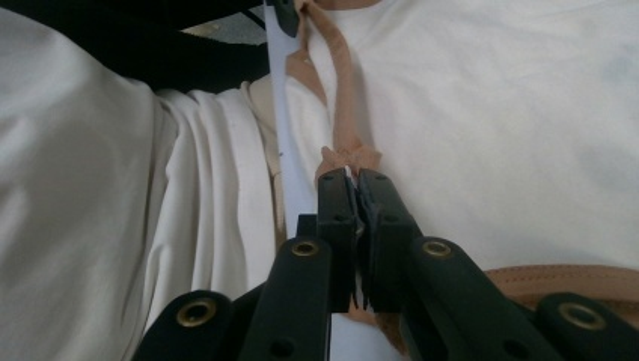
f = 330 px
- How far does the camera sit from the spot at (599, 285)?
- It's roughly 8.1 centimetres from the lens.
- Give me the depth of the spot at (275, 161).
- The depth is 23.3 centimetres.
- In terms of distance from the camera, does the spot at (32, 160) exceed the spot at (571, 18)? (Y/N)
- N
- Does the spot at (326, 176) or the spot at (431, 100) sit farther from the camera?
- The spot at (431, 100) is the farther one.
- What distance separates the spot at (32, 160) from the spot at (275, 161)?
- It comes to 13.1 centimetres.
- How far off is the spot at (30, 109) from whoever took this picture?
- Looks like 16.8 centimetres.
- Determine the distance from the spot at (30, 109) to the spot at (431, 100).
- That's roughly 20.8 centimetres.
